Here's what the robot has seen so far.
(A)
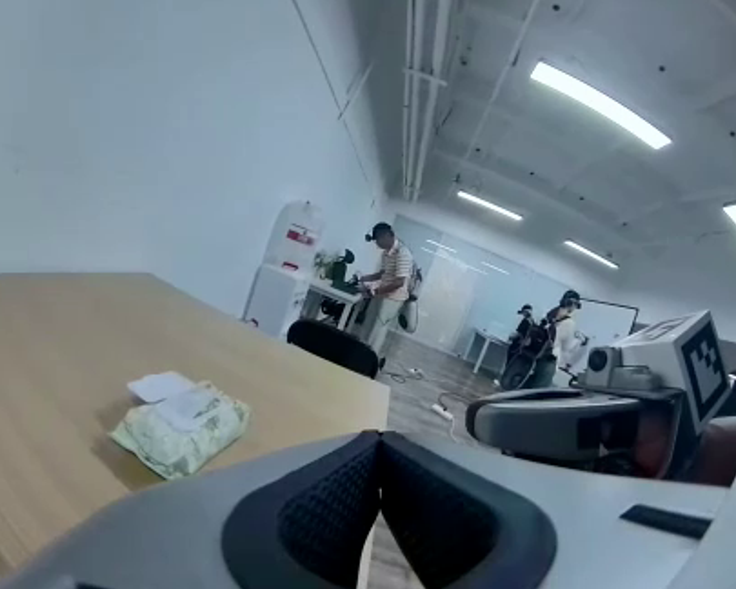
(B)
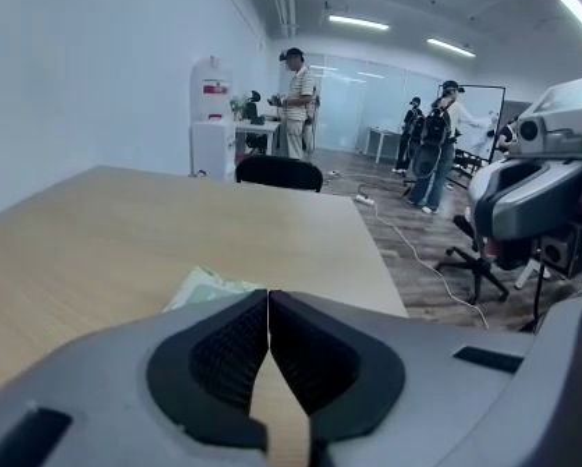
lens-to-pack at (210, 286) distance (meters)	0.25
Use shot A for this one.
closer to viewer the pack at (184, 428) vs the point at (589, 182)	pack at (184, 428)
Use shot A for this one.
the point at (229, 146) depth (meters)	1.12
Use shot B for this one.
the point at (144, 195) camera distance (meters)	0.51
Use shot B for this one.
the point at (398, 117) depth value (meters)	4.44
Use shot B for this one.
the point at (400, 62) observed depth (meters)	3.72
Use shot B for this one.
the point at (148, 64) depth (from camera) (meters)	0.73
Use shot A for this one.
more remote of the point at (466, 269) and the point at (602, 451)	point at (466, 269)
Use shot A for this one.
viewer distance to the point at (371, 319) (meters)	3.20
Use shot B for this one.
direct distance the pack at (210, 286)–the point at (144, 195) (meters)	0.45
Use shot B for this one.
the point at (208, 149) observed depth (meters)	1.47
